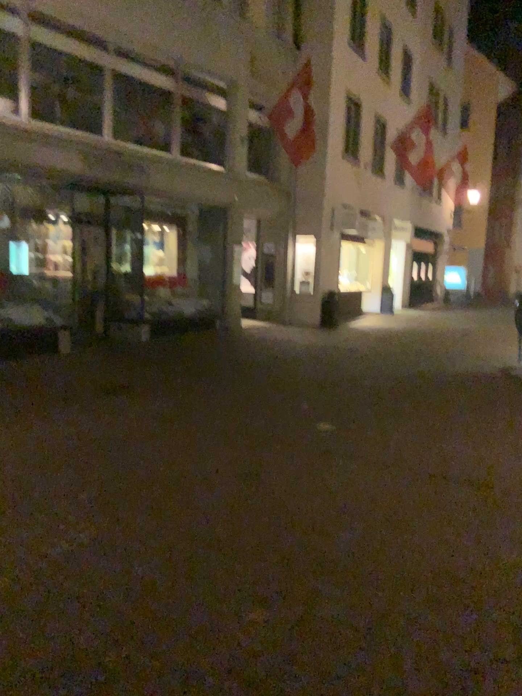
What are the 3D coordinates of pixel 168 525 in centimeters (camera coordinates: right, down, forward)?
(-58, 116, 364)

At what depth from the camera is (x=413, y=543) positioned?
127 inches

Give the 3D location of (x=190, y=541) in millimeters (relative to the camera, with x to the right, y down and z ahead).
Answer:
(-410, 1182, 3396)

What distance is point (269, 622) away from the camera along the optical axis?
2566 mm

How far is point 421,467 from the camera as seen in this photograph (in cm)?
446

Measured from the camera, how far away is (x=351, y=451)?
4.92 m

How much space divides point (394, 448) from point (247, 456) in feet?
4.13

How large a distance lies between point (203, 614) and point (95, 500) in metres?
1.73

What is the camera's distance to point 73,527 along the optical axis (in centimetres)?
367

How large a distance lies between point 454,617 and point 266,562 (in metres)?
0.99

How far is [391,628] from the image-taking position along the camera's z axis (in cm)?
248

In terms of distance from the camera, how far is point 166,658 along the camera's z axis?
237cm

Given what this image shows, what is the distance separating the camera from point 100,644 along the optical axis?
2.47 m

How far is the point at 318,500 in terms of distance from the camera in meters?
3.92

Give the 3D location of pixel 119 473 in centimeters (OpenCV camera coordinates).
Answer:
(-113, 107, 466)
